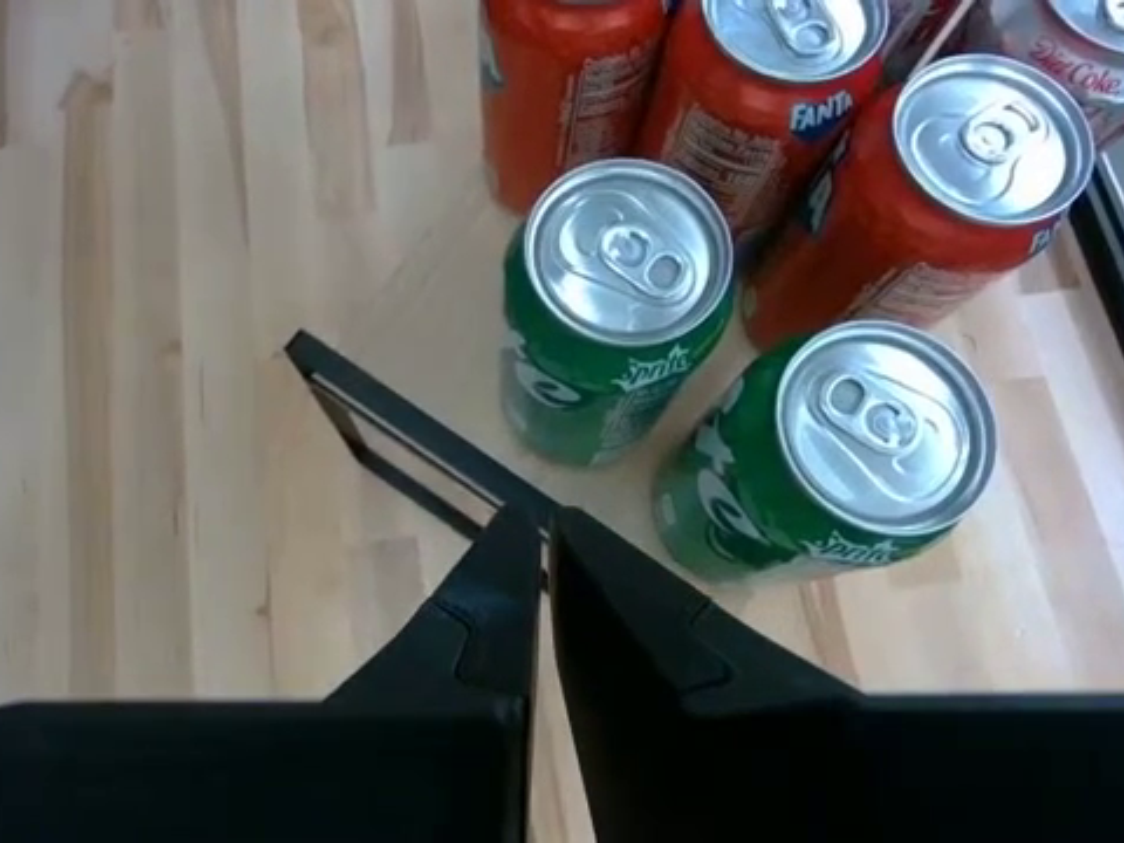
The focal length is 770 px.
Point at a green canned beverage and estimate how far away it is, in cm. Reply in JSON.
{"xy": [621, 249], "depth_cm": 20.0}
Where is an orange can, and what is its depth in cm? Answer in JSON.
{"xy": [570, 50], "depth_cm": 23.5}
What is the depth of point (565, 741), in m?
0.41
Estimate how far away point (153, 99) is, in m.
0.53
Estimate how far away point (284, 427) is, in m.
0.47
